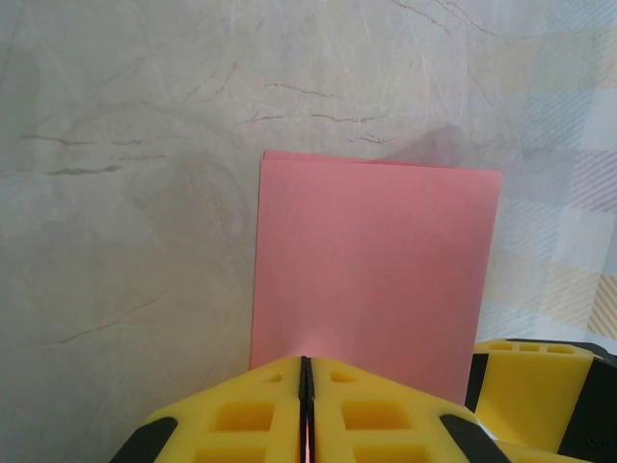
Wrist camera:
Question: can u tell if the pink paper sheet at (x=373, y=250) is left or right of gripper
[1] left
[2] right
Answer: 2

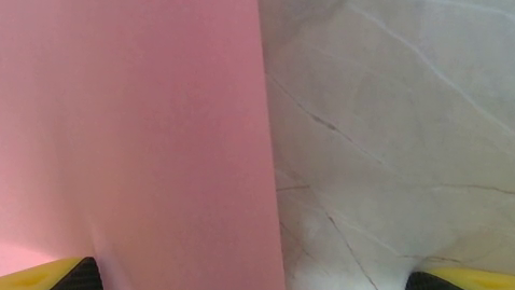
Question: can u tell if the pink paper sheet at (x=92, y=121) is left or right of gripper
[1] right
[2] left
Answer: 2

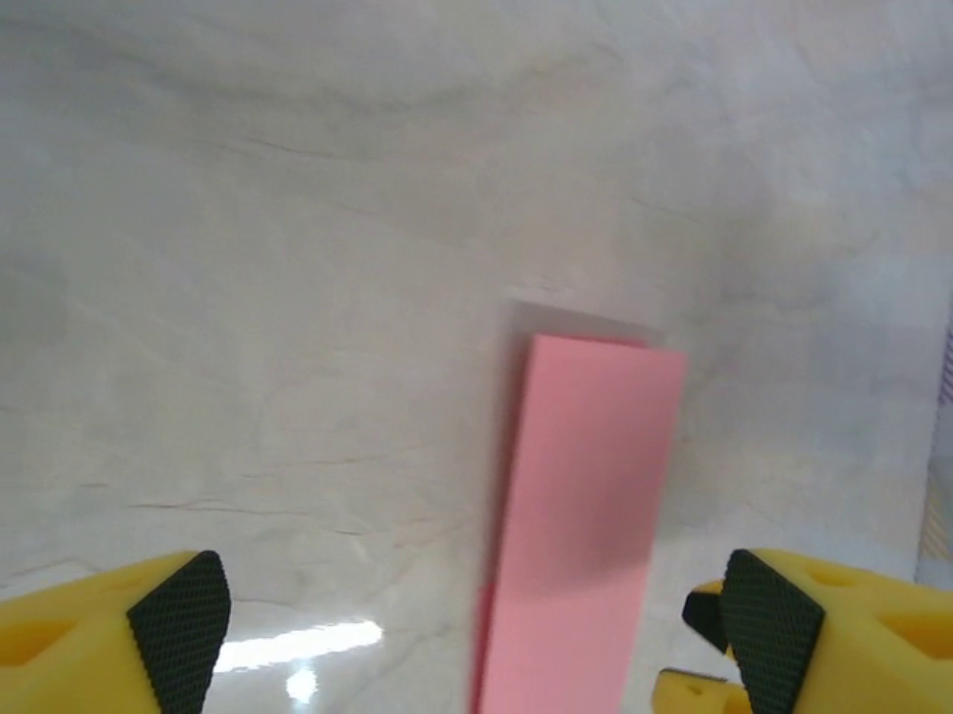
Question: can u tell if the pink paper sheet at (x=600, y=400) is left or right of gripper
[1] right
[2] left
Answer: 1

